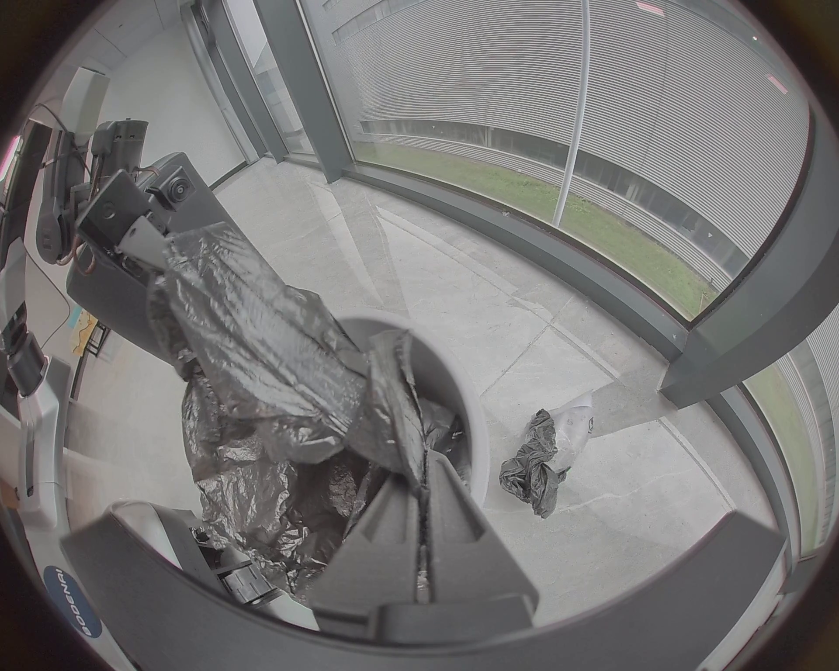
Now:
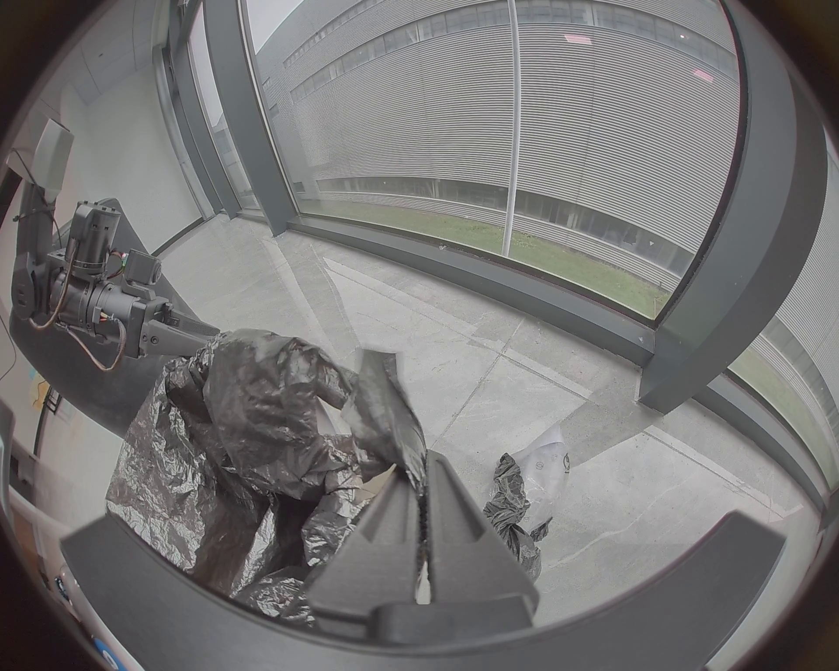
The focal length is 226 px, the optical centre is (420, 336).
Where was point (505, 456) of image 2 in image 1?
[542, 411]
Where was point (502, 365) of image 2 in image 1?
[549, 335]
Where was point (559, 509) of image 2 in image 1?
[576, 463]
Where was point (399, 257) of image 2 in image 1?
[461, 217]
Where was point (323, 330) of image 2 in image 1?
[387, 282]
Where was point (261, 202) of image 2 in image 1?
[314, 145]
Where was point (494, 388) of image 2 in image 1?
[540, 353]
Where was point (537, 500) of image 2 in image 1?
[563, 449]
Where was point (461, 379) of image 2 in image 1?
[513, 341]
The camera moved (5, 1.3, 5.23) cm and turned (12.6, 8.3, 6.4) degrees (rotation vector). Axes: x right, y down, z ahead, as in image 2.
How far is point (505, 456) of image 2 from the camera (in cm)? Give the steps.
In image 1: (542, 411)
Lens distortion: too large to triangulate
Depth: about 25.9 cm
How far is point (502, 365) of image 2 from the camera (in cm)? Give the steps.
In image 1: (549, 335)
Lens distortion: too large to triangulate
Depth: about 36.3 cm
